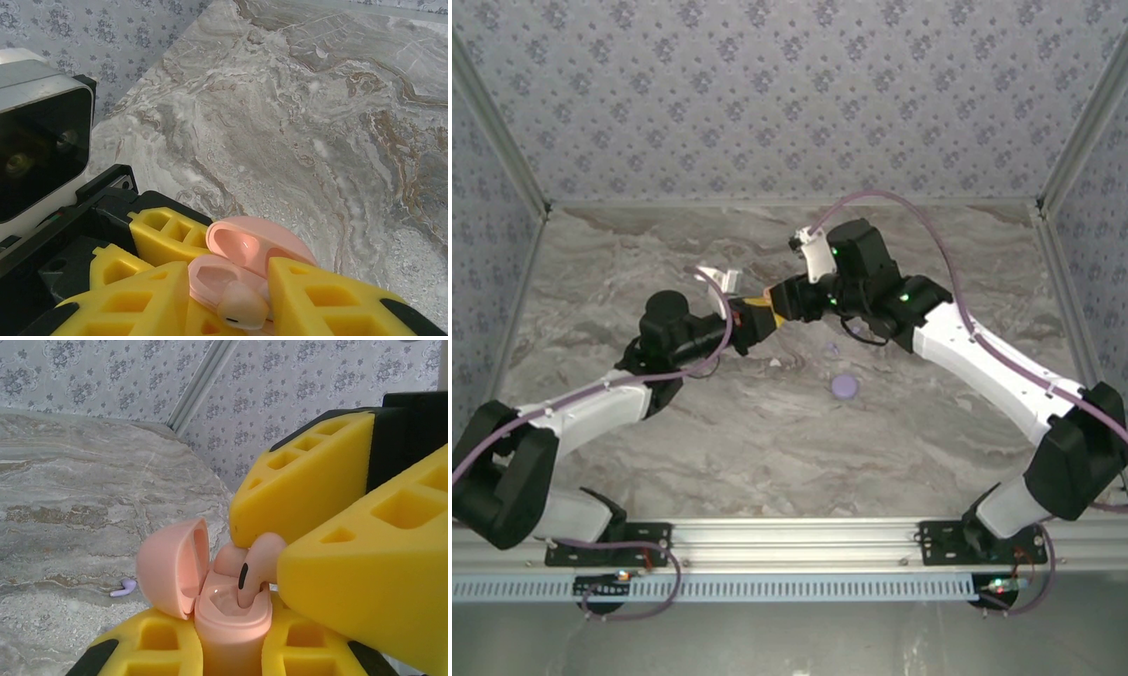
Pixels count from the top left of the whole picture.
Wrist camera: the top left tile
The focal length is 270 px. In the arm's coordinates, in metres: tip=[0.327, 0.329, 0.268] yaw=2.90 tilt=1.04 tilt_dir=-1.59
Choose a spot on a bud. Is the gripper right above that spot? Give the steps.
Bud: pixel (241, 308)
Where the gripper would land: (239, 277)
Gap right in the image ≈ 0.002 m
Gap up in the image ≈ -0.011 m
Image right, in the arm's axes = (cos(yaw), sin(yaw)) = (cos(2.90), sin(2.90)) = (-0.971, 0.239)
Image up, in the arm's axes = (-sin(yaw), cos(yaw)) = (-0.239, -0.971)
Move = gap right × image right + gap up × image up = 0.002 × (-0.971, 0.239) + (-0.011) × (-0.239, -0.971) = (0.001, 0.011) m
Target = tip + move = (0.327, 0.329) + (0.001, 0.011) = (0.328, 0.340) m
Length of the move = √(0.001² + 0.011²) = 0.011 m
Lined up (within 0.02 m)? 0.011 < 0.02, so yes
